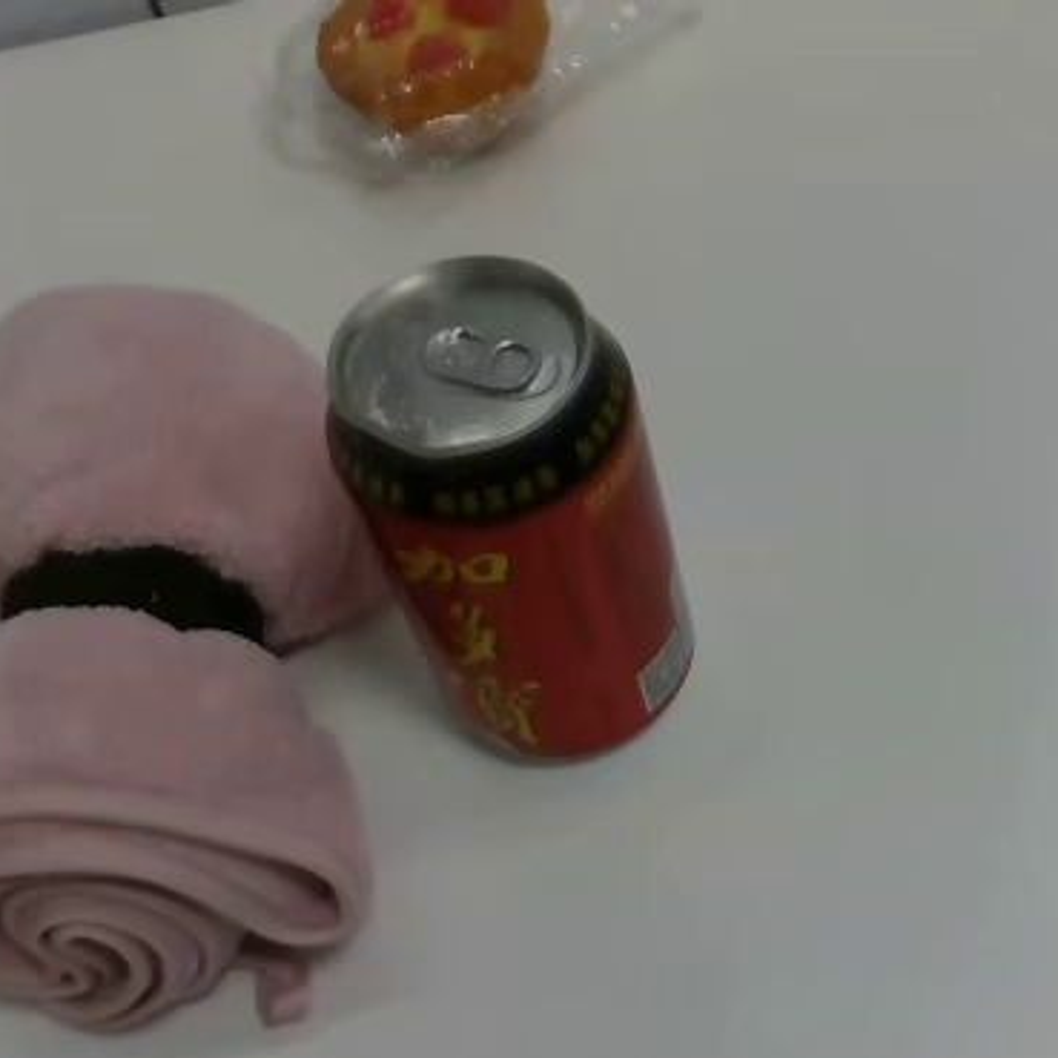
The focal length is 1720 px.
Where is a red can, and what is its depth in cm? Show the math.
Location: (485, 417)
Edge pixels: (389, 570), (645, 447)
Apparent size = sqrt((645 - 389)**2 + (570 - 447)**2) = 284 px
True size ~ 5.5 cm
Depth = focal length * true size / apparent size = 1720 * 5.5 / 284 = 33.3 cm
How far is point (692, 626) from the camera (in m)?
0.43
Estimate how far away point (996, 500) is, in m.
0.45
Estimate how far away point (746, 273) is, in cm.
50.4
